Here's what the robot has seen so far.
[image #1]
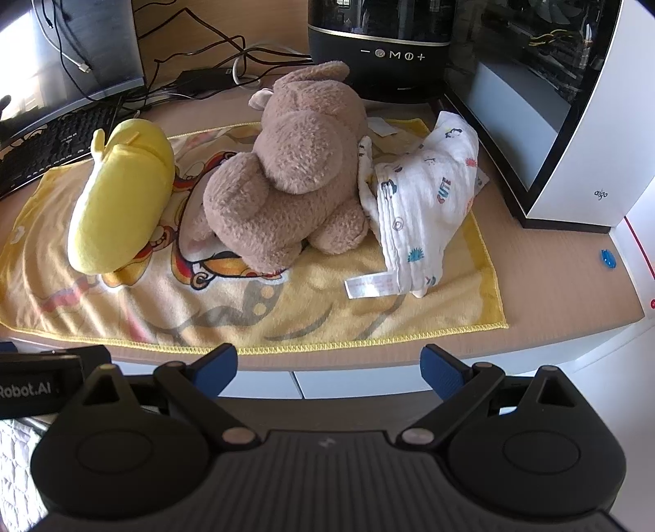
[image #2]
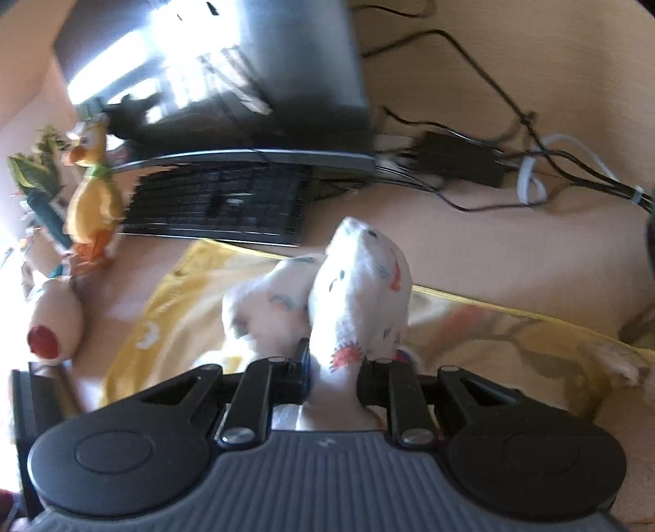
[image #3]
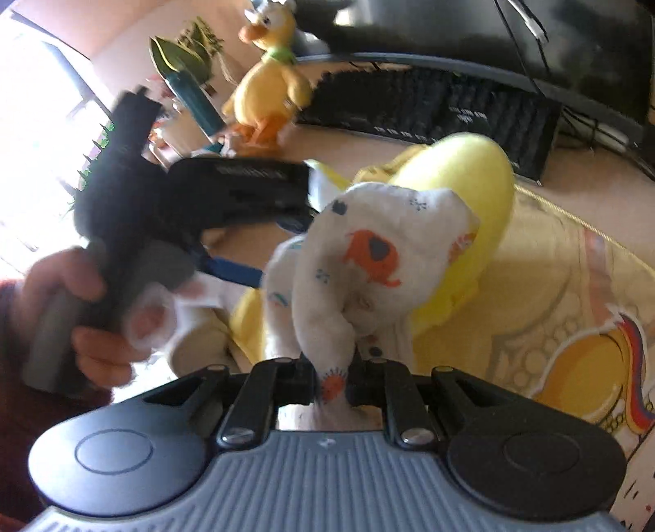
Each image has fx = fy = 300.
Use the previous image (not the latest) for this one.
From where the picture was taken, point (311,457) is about 0.05 m away.
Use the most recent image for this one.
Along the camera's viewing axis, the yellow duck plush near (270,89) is 0.43 m out.
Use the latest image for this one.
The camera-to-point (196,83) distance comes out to 0.64 m.
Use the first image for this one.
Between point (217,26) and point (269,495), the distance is 0.66 m.
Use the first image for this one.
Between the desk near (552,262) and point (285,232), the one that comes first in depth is point (285,232).
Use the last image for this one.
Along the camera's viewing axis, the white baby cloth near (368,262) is 0.11 m out.
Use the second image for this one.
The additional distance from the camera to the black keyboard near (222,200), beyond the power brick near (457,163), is 0.06 m.
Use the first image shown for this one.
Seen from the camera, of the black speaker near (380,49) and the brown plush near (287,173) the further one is the black speaker.
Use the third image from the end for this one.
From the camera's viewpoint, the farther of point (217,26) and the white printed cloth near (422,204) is point (217,26).
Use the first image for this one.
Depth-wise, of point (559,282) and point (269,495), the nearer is point (269,495).
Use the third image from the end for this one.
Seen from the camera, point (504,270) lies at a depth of 0.28 m.
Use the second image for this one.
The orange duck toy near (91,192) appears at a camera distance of 0.43 m.
